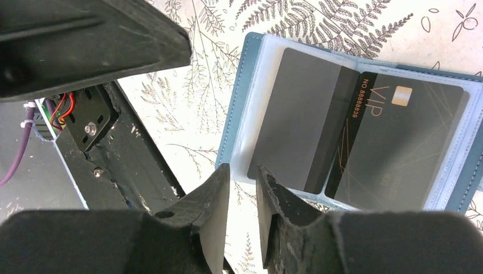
Splitting the photo down the middle, which half would be safe to throw away if the part of the card holder at x=465, y=185 is needed, left or right?
left
Shifting the gripper to the camera's right: is that moving closer to the black credit card at x=401, y=122?
yes
Suppose the image were accidentally flipped left-to-right. On which side of centre would the black credit card at x=401, y=122 then be, left or right?
left
